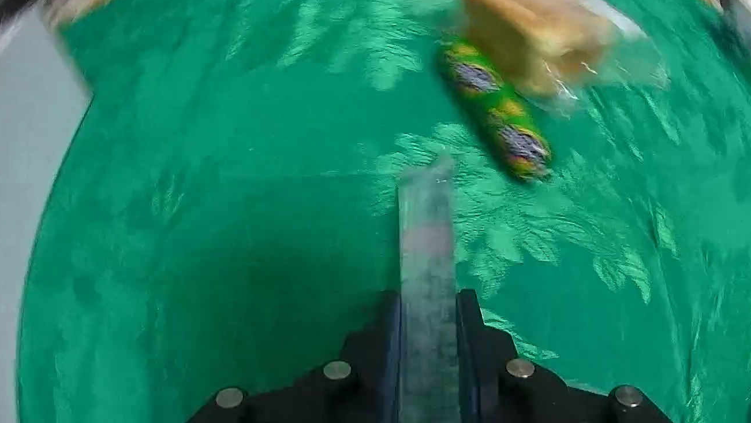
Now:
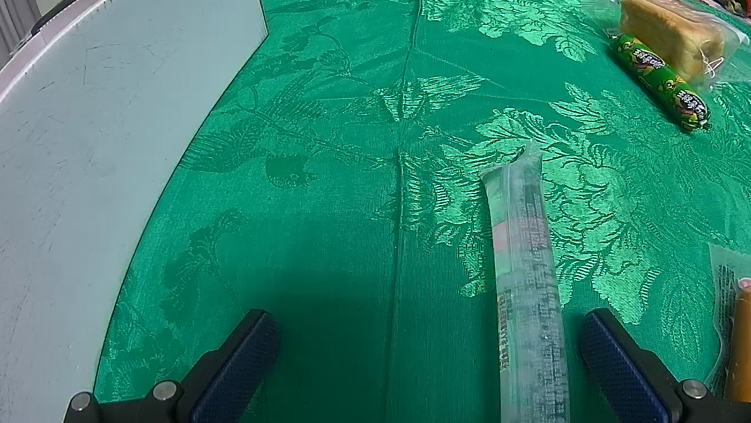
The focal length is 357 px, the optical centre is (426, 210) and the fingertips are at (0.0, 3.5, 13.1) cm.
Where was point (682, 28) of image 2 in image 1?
[531, 26]
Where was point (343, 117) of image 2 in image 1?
[122, 225]
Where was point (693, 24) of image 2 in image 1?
[547, 19]
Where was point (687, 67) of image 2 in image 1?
[539, 80]
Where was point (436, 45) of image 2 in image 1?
[216, 103]
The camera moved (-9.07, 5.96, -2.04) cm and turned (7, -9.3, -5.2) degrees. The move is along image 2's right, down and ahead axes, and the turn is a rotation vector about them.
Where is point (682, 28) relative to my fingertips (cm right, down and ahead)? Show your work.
Same point in image 1: (531, 26)
Lens distortion: too large to triangulate
Estimated depth ≈ 17.4 cm
Right of the camera ≈ 17.7 cm
Down from the camera ≈ -12.6 cm
From the fingertips = (right, down, depth) - fingertips = (17.7, -12.6, 17.4) - (0.0, 3.5, 13.1) = (17.7, -16.1, 4.3) cm
Between the fingers? no
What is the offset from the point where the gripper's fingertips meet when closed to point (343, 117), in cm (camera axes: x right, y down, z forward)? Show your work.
Same point in image 1: (122, 225)
Lens distortion: too large to triangulate
Estimated depth ≈ 17.4 cm
Right of the camera ≈ -4.2 cm
Down from the camera ≈ -4.7 cm
From the fingertips = (right, down, depth) - fingertips = (-4.2, -4.7, 17.4) - (0.0, 3.5, 13.1) = (-4.2, -8.2, 4.3) cm
Between the fingers? no
